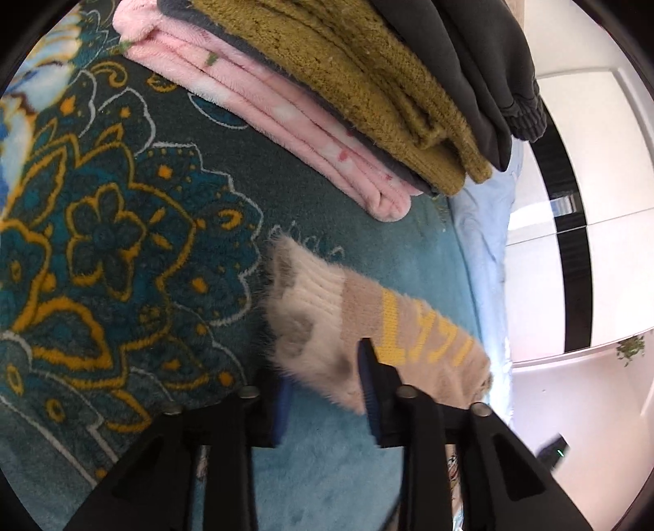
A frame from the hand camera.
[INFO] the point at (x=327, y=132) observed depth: 15.4cm
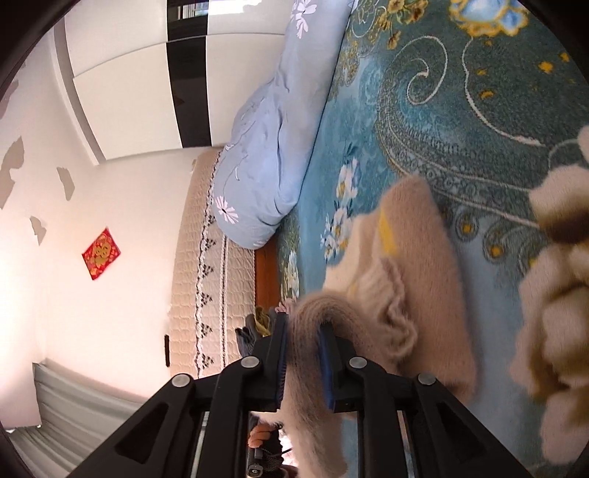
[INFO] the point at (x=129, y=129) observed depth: 134.6cm
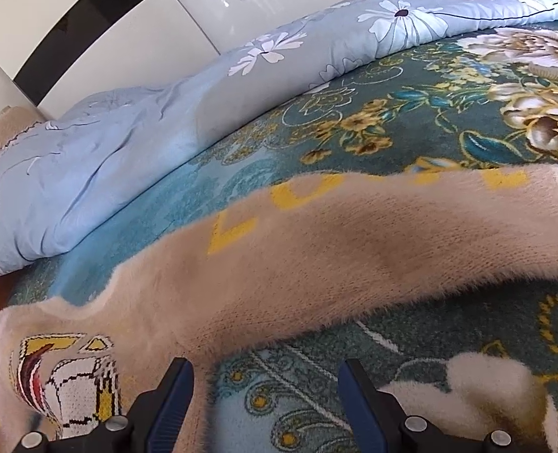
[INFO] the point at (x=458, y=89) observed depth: 26.8cm
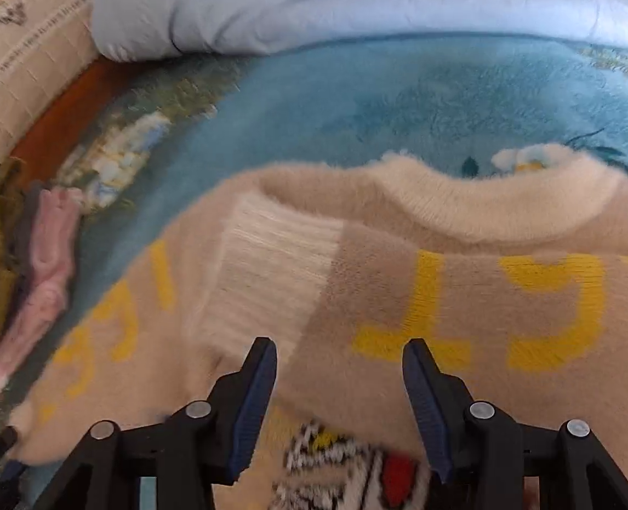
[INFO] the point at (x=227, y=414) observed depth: 7.9cm
